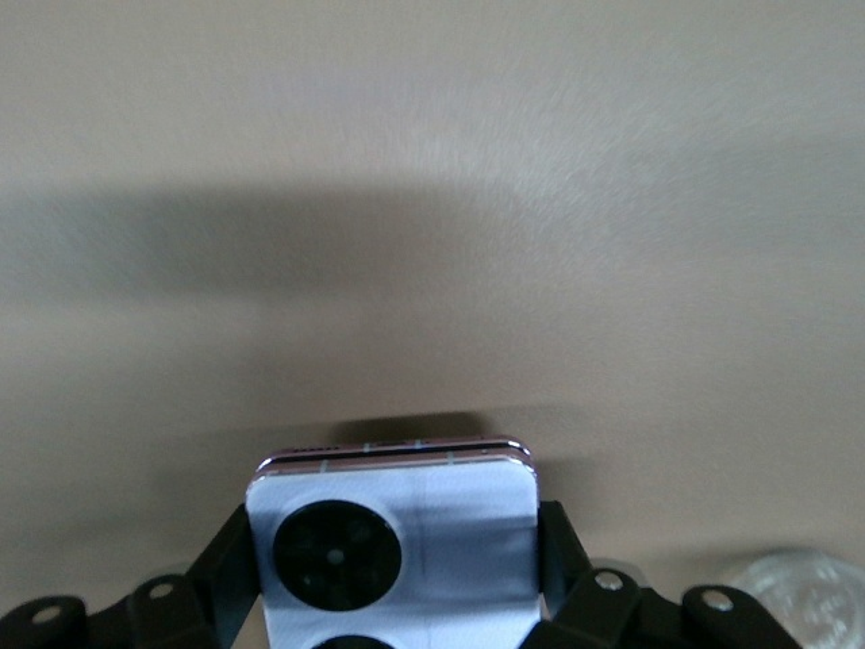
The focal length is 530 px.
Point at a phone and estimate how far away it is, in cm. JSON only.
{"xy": [395, 544], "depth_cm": 12.6}
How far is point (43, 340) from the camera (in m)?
0.150
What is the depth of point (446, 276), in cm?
15.2
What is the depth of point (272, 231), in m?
0.147
